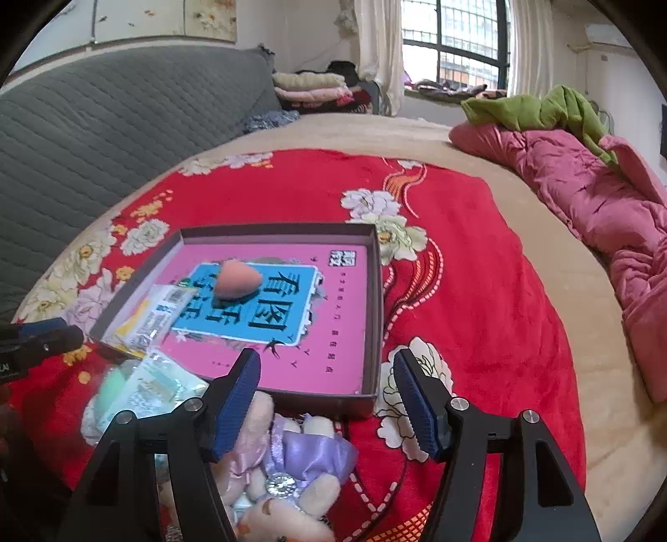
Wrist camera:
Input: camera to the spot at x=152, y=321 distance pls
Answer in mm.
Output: about 219 millimeters
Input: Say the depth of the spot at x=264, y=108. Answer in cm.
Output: about 130 centimeters
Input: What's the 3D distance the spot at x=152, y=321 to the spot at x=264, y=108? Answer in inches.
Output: about 63 inches
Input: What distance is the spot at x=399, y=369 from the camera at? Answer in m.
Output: about 0.11 meters
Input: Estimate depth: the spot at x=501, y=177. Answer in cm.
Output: about 60 centimeters
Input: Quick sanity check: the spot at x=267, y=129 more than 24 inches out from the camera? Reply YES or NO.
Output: YES
